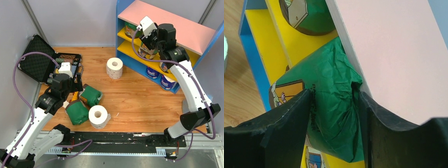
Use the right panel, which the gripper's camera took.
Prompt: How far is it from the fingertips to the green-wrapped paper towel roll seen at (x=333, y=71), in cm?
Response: 2.2 cm.

